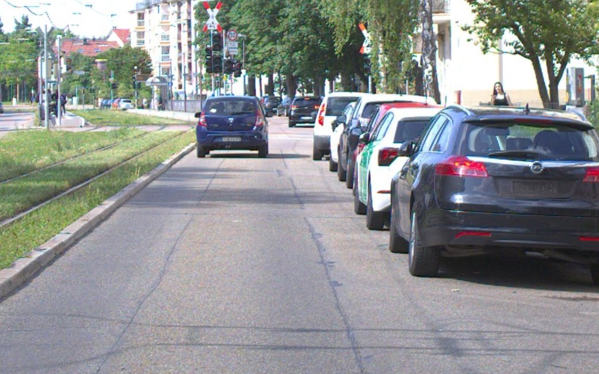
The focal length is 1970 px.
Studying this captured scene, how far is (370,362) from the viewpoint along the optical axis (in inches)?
450

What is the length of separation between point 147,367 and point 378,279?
557 cm

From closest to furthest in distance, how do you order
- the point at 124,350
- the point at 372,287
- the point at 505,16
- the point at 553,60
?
1. the point at 124,350
2. the point at 372,287
3. the point at 505,16
4. the point at 553,60

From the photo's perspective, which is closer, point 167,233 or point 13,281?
point 13,281

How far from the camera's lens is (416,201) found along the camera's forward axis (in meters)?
19.1

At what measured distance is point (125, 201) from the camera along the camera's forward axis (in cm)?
2492

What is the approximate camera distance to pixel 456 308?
1431 cm

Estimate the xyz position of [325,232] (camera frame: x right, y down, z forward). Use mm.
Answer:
(286, 484, 21455)

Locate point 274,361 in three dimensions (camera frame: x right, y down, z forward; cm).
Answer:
(-15, 99, 1137)

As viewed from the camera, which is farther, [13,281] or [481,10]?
[481,10]

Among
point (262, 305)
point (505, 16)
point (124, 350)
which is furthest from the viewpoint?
point (505, 16)

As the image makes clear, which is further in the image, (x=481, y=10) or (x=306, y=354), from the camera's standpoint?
(x=481, y=10)

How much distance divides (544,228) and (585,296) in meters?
0.67

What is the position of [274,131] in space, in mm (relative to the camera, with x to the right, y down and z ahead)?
(-602, -1314, 46924)

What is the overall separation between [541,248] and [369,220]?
22.5 ft

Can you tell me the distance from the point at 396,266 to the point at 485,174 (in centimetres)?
171

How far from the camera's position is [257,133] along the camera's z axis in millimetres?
47257

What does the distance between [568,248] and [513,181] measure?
3.88 feet

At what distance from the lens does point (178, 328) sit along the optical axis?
12.7 meters

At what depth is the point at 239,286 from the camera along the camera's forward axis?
15.4 metres

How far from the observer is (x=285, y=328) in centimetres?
1289

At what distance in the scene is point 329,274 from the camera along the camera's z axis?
54.7 feet

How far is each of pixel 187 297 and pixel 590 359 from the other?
3692mm
